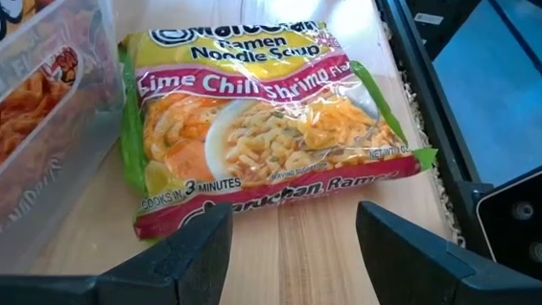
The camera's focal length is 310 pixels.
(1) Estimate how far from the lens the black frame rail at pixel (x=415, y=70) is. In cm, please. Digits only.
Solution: 23.5
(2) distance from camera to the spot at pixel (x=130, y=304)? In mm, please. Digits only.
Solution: 43
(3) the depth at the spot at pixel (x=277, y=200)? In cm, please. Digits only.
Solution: 13.5
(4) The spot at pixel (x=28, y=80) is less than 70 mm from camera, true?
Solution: No.
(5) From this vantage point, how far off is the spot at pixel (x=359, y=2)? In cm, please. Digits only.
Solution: 28.8
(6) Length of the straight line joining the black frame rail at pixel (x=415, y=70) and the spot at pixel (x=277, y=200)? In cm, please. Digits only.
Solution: 16.8
